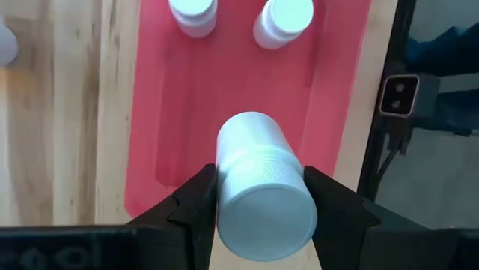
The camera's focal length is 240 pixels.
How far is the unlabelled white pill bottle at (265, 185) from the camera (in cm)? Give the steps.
Actual size ≈ 3.1 cm
Edges: (218, 187), (304, 185)
Size in the image = √((304 - 218)² + (187 - 185)²) = 86 px
Distance = focal length · actual size / size in the image = 240 · 3.1 / 86 = 8.7 cm
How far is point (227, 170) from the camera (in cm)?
9.4
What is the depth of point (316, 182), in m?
0.088
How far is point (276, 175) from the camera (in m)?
0.082
